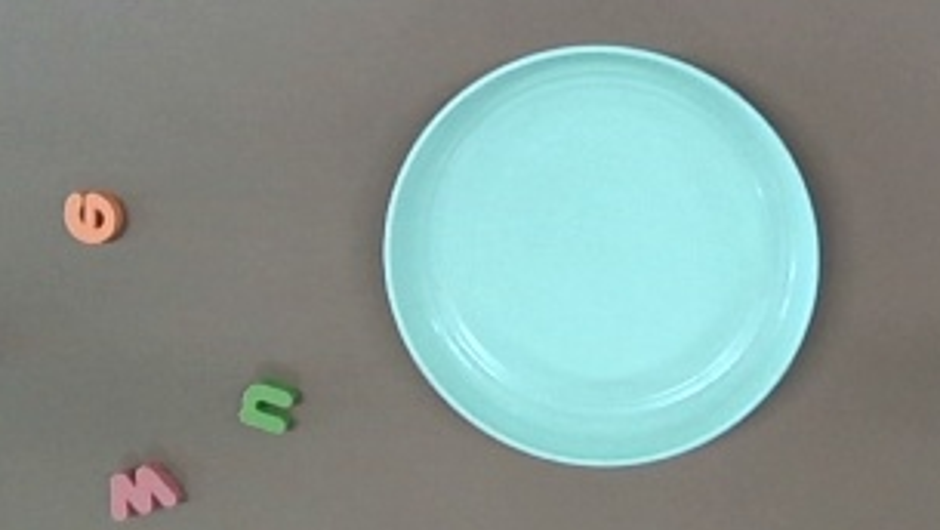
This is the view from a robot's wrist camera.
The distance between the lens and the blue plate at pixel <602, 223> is 0.562 metres.
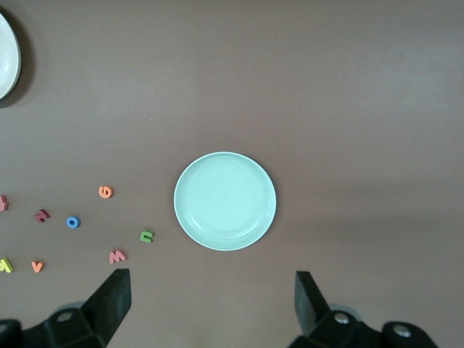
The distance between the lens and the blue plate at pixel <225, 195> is 0.562 metres.
